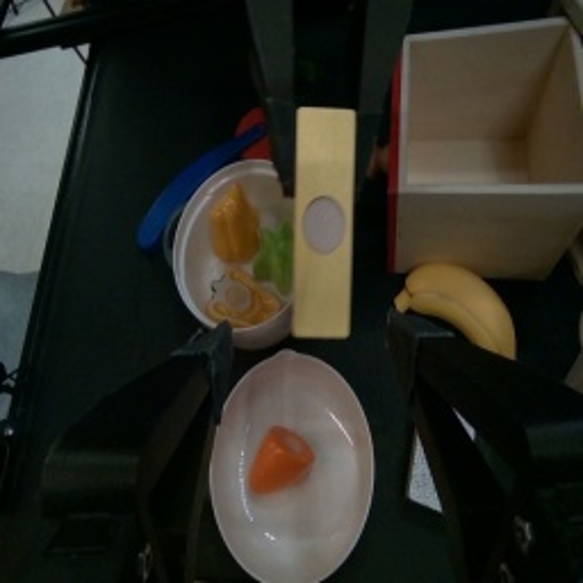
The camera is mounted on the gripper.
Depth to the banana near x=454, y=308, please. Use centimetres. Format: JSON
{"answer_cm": 28.6}
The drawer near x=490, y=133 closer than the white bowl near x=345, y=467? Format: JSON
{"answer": false}
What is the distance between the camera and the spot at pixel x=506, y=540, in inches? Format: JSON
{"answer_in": 3.2}
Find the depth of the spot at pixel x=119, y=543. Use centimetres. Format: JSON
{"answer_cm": 6.7}
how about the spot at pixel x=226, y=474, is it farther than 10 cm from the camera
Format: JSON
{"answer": true}
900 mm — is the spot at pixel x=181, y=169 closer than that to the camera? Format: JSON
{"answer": true}
